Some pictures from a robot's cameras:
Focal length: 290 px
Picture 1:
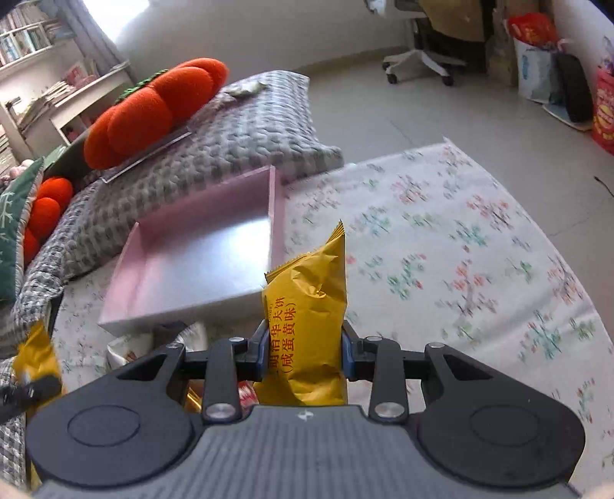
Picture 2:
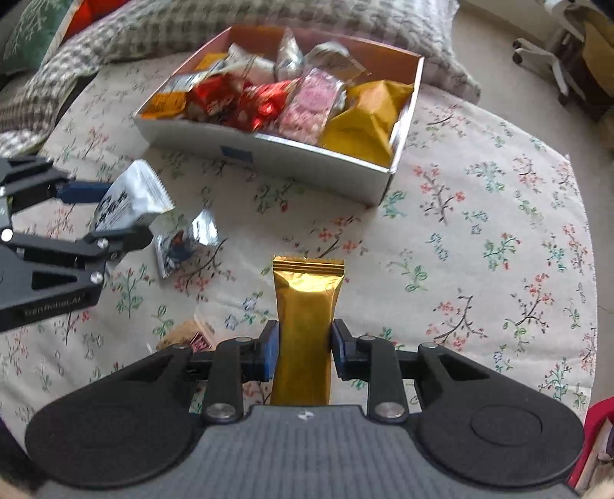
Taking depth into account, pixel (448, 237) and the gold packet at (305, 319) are 0.151 m apart.
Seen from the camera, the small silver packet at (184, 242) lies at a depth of 0.198 m.
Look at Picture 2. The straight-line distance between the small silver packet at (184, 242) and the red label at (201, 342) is 0.076 m.
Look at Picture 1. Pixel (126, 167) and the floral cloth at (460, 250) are 0.608 m apart.
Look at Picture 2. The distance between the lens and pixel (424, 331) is 0.192 m.
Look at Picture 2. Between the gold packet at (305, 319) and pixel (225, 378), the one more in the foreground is pixel (225, 378).
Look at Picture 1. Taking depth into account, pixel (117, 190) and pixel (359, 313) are 0.504 m apart.
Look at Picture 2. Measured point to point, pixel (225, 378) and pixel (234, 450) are 0.027 m apart.
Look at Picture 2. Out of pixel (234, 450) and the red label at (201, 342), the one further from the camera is the red label at (201, 342).
